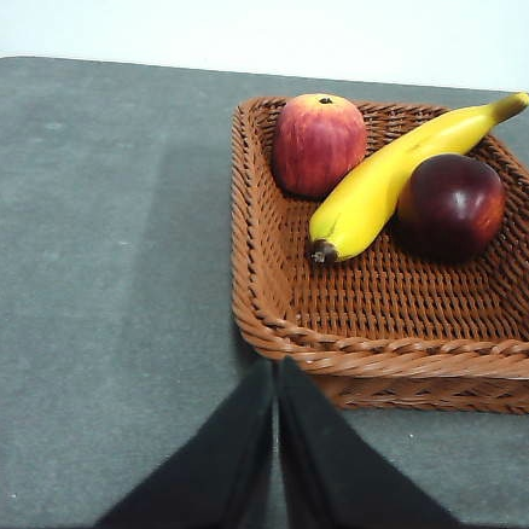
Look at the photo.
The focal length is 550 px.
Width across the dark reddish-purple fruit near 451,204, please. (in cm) Around 6.4 cm, I'd say.
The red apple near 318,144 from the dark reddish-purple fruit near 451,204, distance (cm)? About 10.3 cm, straight-line.
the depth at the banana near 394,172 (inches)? The depth is 14.6 in.
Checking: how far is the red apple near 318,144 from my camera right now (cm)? About 38.1 cm.
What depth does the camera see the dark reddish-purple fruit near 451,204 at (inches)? About 12.9 in.
